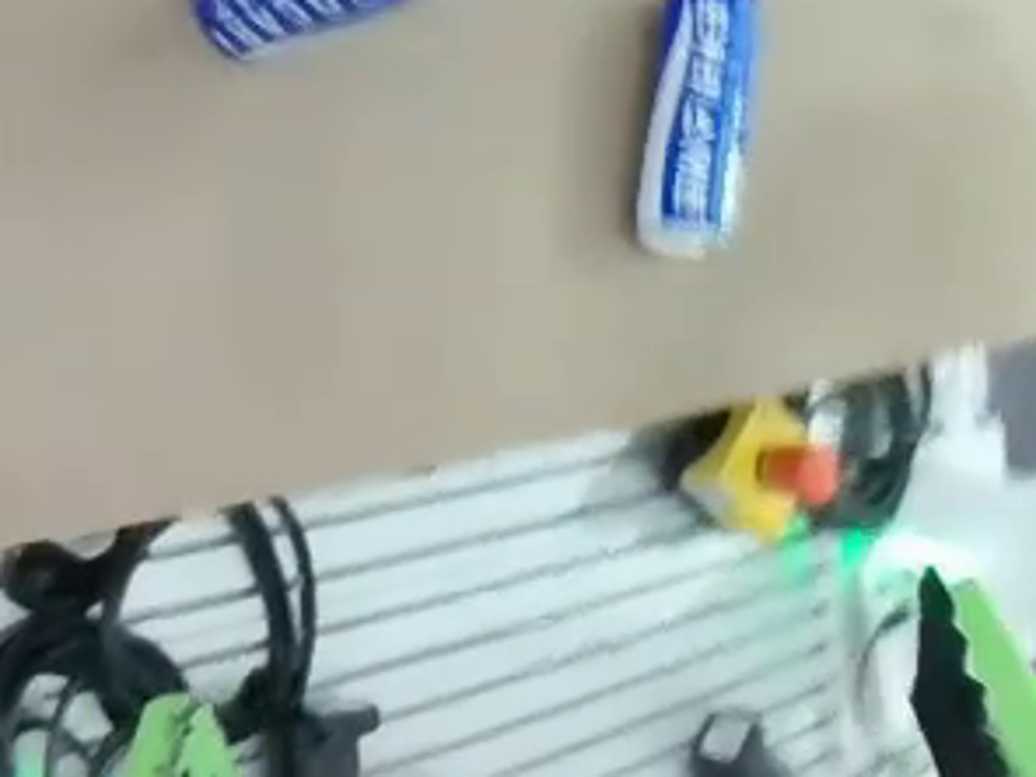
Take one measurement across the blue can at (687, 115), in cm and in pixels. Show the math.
Actual size ≈ 4.9 cm
Edge pixels: (653, 111), (750, 124)
Size in pixels = √((750 − 653)² + (124 − 111)²) = 98 px
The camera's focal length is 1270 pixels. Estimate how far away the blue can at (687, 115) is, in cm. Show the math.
Depth = focal length × actual size ÷ size in pixels = 1270 × 4.9 ÷ 98 = 63.5 cm
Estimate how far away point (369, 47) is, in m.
0.547
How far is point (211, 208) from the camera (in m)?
0.506
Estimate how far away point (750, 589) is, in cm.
88.2
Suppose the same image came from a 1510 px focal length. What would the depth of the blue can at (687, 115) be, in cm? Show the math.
Depth = focal length × actual size ÷ size in pixels = 1510 × 4.9 ÷ 98 = 75.5 cm
